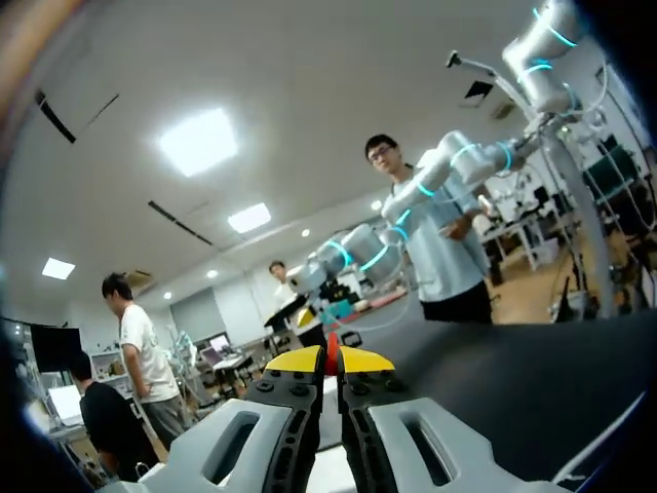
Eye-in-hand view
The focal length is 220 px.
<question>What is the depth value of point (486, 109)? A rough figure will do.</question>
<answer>249 cm</answer>
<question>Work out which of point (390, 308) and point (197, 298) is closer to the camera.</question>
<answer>point (390, 308)</answer>
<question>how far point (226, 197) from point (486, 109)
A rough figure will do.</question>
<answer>447 cm</answer>
